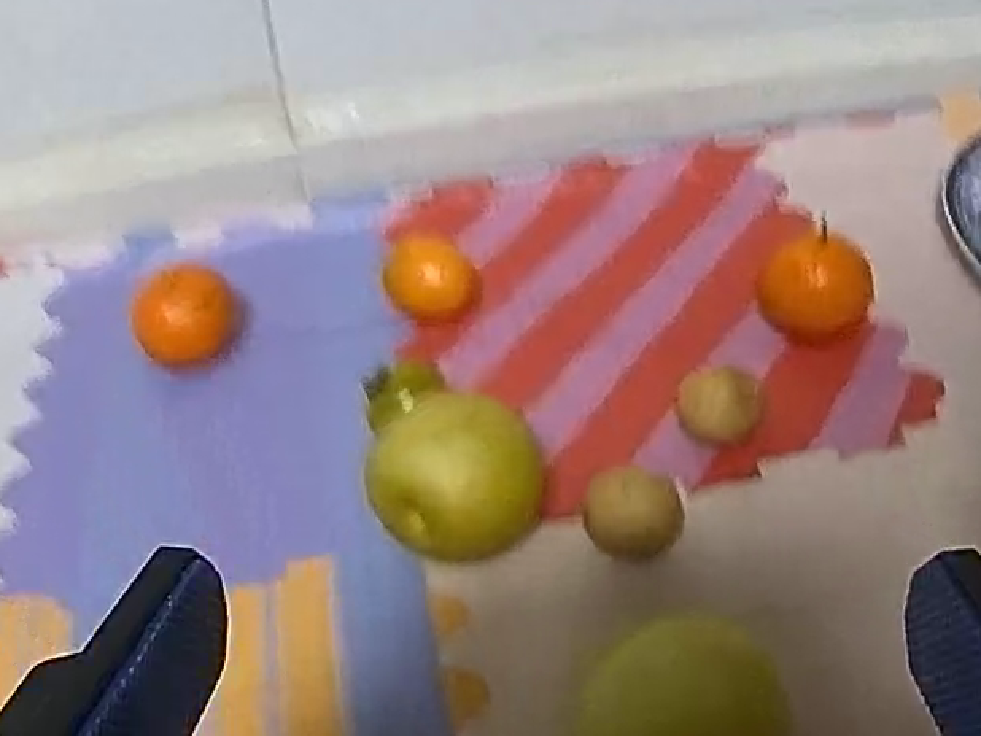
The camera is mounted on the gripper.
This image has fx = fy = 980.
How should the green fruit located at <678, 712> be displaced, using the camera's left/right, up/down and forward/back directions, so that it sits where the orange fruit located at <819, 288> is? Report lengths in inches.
2.5 inches right, then 3.6 inches up, then 5.4 inches forward
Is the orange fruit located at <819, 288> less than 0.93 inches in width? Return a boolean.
False
